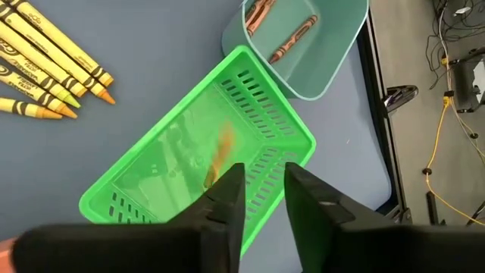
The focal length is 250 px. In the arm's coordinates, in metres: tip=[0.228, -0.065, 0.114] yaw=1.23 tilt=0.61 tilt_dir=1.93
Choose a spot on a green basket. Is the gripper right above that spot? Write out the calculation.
Green basket: at (198, 168)
Spot straight below the gripper: (189, 160)
Error right in the image: about 0.009 m
Error up in the image: about -0.008 m
Image right, in the arm's axes = (cos(yaw), sin(yaw)) = (cos(1.23), sin(1.23)) = (0.334, 0.942)
Image up, in the arm's axes = (-sin(yaw), cos(yaw)) = (-0.942, 0.334)
Move = error right * image right + error up * image up = 0.009 * (0.334, 0.942) + (-0.008) * (-0.942, 0.334) = (0.011, 0.006) m
New position = tip + move = (0.228, -0.065) + (0.011, 0.006) = (0.239, -0.059) m
Distance to move = sqrt(0.011^2 + 0.006^2) = 0.013 m
Lined up (within 0.02 m)? 0.013 < 0.02, so yes
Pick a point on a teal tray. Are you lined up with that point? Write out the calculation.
Teal tray: at (305, 46)
Spot straight below the gripper: (189, 160)
Error right in the image: about 0.136 m
Error up in the image: about 0.127 m
Image right, in the arm's axes = (cos(yaw), sin(yaw)) = (cos(1.23), sin(1.23)) = (0.334, 0.942)
Image up, in the arm's axes = (-sin(yaw), cos(yaw)) = (-0.942, 0.334)
Move = error right * image right + error up * image up = 0.136 * (0.334, 0.942) + 0.127 * (-0.942, 0.334) = (-0.074, 0.171) m
New position = tip + move = (0.228, -0.065) + (-0.074, 0.171) = (0.154, 0.106) m
Distance to move = sqrt((-0.074)^2 + 0.171^2) = 0.186 m
Lined up (within 0.02 m)? 0.186 >= 0.02, so no
